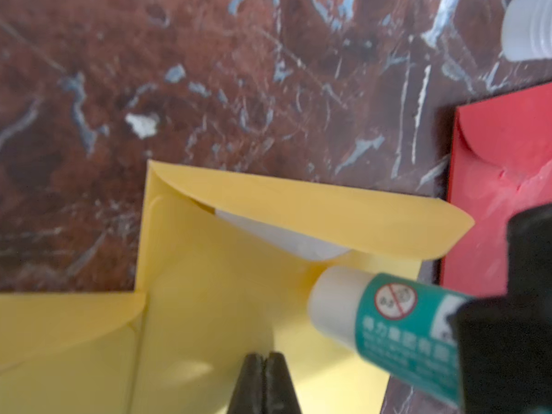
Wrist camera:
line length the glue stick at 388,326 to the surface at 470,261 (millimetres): 98
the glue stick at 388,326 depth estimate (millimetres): 75
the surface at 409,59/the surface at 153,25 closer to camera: surface at 153,25
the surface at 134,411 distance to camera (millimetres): 81
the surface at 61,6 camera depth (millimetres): 54
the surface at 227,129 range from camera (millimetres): 77
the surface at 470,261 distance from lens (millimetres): 149
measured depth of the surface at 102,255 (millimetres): 69
